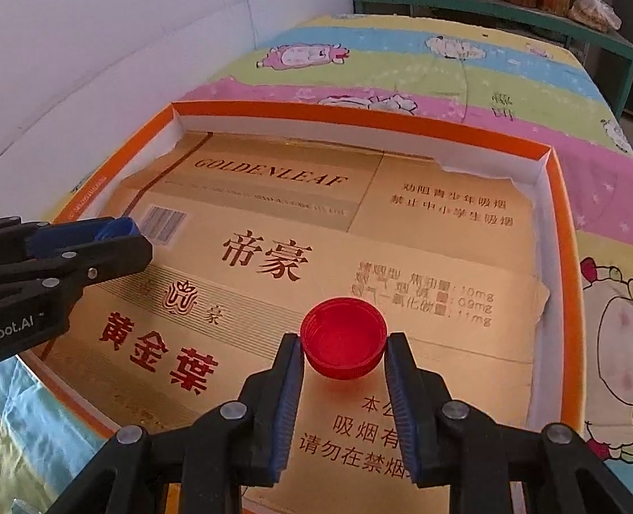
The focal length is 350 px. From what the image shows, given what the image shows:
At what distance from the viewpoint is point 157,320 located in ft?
0.550

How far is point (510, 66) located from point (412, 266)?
361mm

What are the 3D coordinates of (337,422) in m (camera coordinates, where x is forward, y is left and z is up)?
(0.129, -0.008, -0.067)

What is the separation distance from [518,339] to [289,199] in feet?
0.488

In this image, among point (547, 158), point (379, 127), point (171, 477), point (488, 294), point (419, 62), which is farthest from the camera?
point (419, 62)

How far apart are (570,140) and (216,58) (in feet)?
1.430

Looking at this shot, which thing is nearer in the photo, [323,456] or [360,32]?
[323,456]

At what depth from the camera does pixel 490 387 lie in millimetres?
127

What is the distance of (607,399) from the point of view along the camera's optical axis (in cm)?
11.2

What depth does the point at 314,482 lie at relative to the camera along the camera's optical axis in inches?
4.54

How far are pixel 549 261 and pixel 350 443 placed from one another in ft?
0.437

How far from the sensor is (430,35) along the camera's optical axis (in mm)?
427

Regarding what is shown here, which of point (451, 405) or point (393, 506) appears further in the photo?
point (393, 506)

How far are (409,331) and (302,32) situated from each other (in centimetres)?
52.7

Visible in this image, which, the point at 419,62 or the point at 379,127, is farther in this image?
the point at 419,62

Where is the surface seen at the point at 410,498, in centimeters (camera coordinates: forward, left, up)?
(10.6, -3.4, -9.2)

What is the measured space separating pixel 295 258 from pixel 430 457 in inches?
5.05

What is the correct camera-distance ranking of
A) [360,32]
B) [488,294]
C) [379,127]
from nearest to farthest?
[488,294] → [379,127] → [360,32]

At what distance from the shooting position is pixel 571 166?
215 mm

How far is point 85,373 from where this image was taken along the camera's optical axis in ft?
0.500

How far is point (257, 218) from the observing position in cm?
19.9

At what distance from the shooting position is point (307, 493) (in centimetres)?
11.3

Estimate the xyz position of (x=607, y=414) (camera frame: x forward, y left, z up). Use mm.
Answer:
(107, -133, -75)
